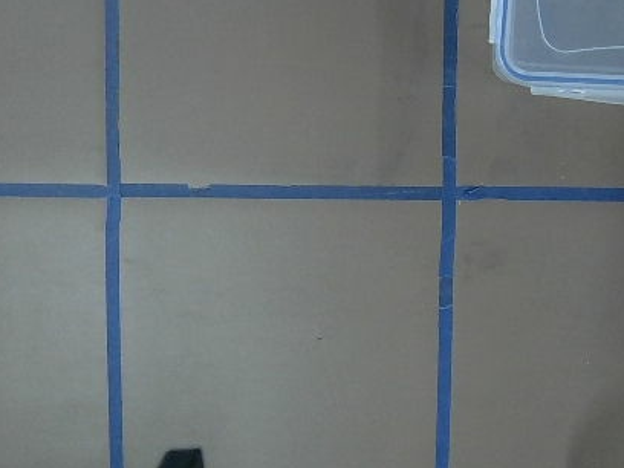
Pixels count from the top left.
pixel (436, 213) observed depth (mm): 512
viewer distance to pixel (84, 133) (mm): 527
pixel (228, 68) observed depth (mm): 513
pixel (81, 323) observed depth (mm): 542
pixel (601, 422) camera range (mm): 520
